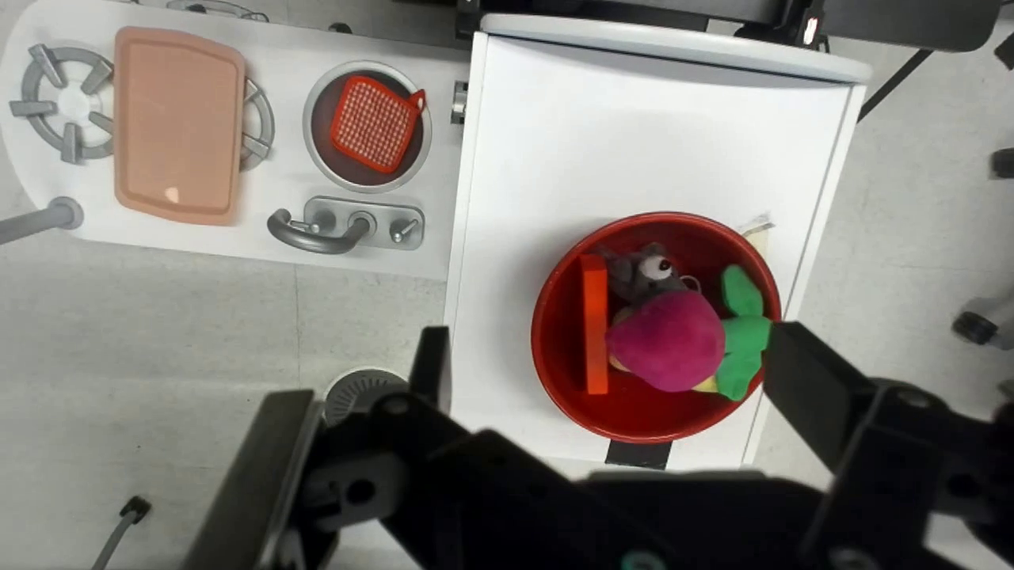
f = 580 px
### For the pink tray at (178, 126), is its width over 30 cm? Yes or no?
no

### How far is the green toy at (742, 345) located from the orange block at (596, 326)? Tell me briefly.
9.1 cm

